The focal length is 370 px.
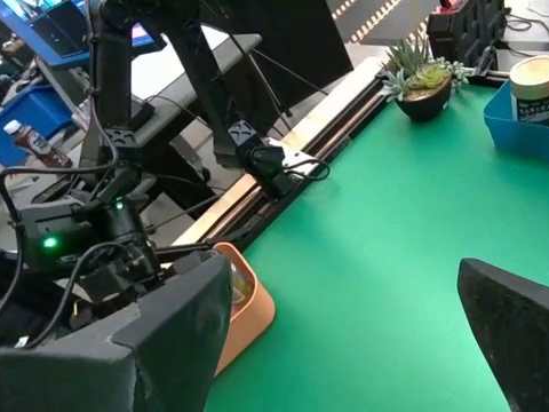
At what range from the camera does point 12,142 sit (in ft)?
7.37

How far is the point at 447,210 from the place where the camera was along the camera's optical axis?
1.690 feet

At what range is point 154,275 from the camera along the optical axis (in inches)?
19.08

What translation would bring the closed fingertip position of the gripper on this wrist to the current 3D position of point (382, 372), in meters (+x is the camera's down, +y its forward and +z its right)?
(0.177, 0.317, 0.105)

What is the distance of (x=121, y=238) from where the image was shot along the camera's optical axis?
473mm

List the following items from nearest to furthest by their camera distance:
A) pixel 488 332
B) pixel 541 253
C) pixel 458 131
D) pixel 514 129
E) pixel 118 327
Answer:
pixel 118 327, pixel 488 332, pixel 541 253, pixel 514 129, pixel 458 131

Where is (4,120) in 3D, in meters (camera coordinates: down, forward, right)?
(-0.476, 2.233, -1.499)

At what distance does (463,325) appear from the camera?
40.6 centimetres

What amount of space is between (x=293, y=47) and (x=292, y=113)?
422mm

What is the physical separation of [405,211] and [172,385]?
1.731 ft

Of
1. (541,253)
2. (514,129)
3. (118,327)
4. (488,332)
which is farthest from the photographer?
(514,129)

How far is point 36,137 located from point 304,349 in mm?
1174

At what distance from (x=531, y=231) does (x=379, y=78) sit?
450 millimetres

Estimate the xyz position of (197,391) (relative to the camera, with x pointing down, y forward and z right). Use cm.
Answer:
(4.3, 8.8, -1.8)

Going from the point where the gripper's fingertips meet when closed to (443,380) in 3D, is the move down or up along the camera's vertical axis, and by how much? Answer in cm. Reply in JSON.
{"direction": "down", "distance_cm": 17.1}

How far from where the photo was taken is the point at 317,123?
813 millimetres

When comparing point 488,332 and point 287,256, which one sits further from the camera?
point 287,256

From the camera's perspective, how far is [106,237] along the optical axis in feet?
1.59

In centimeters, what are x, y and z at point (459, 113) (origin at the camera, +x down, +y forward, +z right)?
(-16.3, 62.5, 32.6)

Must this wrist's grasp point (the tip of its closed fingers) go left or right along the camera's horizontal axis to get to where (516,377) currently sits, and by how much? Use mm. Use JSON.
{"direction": "right", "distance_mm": 33}

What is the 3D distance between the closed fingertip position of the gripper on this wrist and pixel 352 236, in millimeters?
481

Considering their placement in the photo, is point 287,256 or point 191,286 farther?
point 287,256

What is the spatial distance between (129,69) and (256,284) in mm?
316

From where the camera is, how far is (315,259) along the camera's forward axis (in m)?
0.59

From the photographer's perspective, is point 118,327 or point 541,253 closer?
point 118,327

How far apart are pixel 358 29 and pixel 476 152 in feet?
9.45

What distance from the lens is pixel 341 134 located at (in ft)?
2.43
